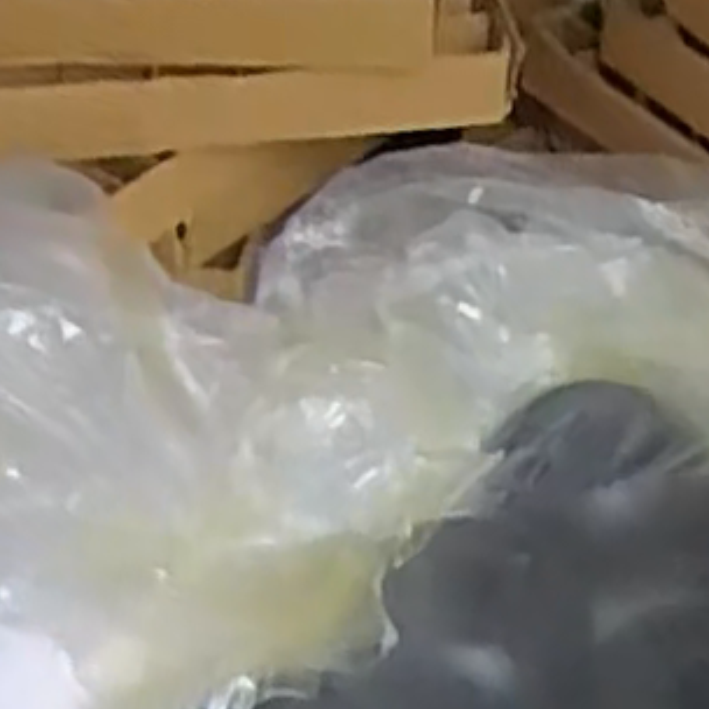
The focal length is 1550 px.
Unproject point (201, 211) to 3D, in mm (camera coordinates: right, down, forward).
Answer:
(-105, -99, 1064)

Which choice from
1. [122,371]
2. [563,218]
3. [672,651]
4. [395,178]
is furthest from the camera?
[395,178]

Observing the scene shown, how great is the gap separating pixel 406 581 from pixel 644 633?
0.409 feet

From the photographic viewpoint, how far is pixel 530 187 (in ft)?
3.190

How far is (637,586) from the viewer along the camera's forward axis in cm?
78.2

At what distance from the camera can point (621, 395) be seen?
91.5 cm

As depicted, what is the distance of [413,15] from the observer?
955 millimetres

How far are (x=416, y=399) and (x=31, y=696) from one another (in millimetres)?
297

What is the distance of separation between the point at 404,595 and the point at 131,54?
15.31 inches

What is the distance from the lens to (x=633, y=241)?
35.88 inches

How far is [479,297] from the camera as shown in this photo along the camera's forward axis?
95.7cm

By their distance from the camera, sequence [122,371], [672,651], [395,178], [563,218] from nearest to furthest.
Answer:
1. [672,651]
2. [122,371]
3. [563,218]
4. [395,178]

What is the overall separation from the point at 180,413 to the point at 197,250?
232mm

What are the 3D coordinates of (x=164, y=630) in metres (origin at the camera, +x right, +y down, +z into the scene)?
(-0.103, 0.149, 0.846)

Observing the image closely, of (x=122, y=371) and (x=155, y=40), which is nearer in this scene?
(x=122, y=371)

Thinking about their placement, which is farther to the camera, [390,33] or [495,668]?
[390,33]

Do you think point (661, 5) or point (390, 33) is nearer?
point (390, 33)

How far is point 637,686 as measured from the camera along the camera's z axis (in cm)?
76.9

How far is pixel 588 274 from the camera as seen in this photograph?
921 mm

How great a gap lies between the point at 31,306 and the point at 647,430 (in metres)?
0.349

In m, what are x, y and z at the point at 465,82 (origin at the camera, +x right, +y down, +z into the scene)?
(0.071, -0.173, 0.982)

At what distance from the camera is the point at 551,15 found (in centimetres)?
117.4

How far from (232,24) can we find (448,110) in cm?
15.0
